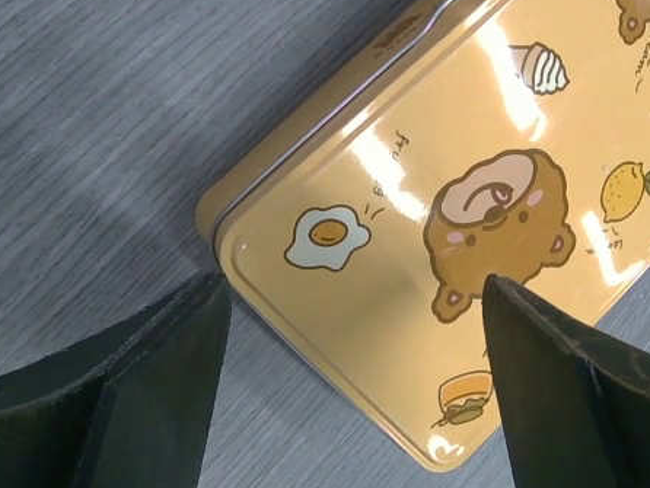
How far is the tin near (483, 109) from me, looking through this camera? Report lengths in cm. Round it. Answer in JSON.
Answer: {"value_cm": 16}
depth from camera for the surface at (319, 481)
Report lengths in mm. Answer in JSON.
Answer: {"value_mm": 233}
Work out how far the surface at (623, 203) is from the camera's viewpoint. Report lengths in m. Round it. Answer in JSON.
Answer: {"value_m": 0.19}
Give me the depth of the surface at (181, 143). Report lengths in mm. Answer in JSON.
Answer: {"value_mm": 189}
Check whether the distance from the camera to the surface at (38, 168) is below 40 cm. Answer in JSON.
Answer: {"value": true}
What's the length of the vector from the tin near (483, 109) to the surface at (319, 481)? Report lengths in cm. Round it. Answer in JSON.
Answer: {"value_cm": 16}
